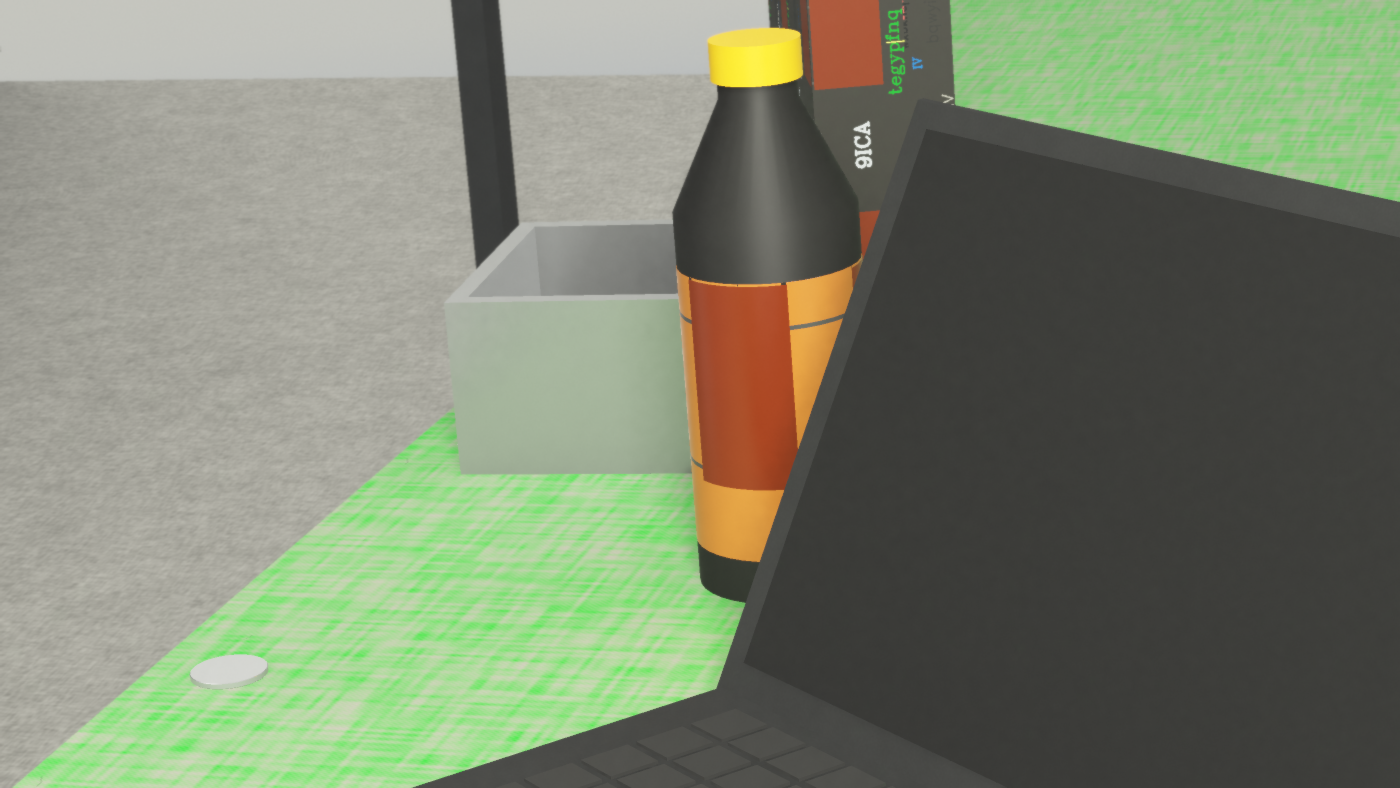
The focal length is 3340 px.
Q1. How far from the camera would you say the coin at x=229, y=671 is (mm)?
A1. 1071 mm.

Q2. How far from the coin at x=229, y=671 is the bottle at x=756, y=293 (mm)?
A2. Looks like 208 mm.

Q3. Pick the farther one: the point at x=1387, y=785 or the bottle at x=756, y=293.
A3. The bottle at x=756, y=293, I'd say.

